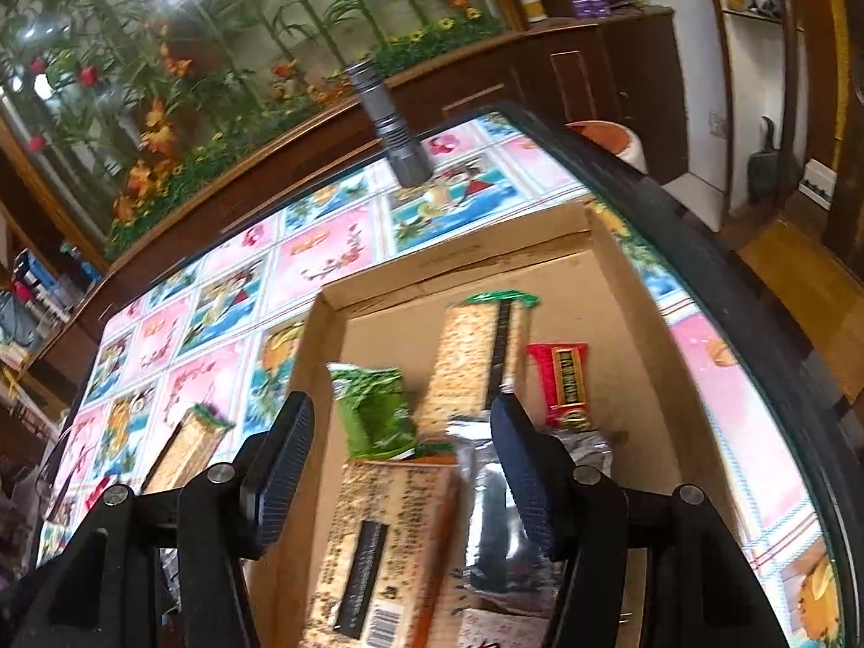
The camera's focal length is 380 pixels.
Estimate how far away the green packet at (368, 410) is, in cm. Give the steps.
Real size ≈ 3.6 cm
Endpoints: (340, 417), (405, 401)
Apparent size = √((405 - 340)² + (417 - 401)²) = 67 px
Depth = focal length · real size / apparent size = 380 · 3.6 / 67 = 20.4 cm
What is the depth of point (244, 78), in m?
1.016
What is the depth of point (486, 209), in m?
0.330
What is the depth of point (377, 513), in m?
0.158
